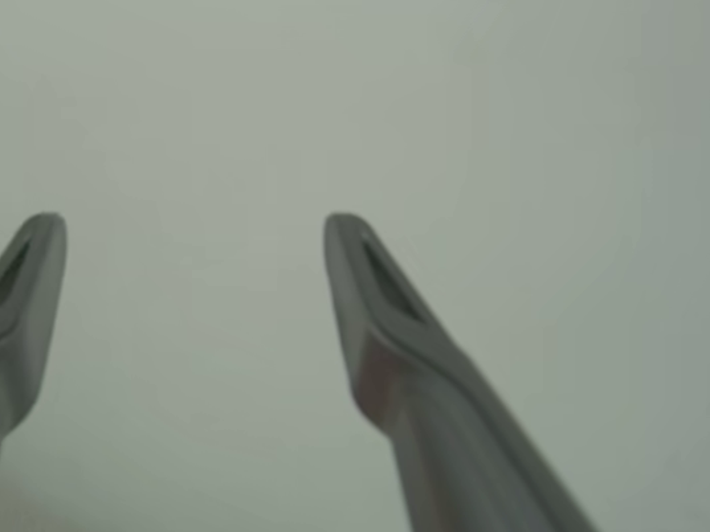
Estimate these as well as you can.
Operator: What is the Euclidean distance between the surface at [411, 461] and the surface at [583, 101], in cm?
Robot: 52.4 centimeters.
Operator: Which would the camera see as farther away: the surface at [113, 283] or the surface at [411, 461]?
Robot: The surface at [113, 283].
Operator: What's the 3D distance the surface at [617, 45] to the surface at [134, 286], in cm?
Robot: 44.1 centimeters.
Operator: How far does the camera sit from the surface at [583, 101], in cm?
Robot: 55.2 centimeters.
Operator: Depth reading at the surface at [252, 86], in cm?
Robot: 54.0 centimeters.
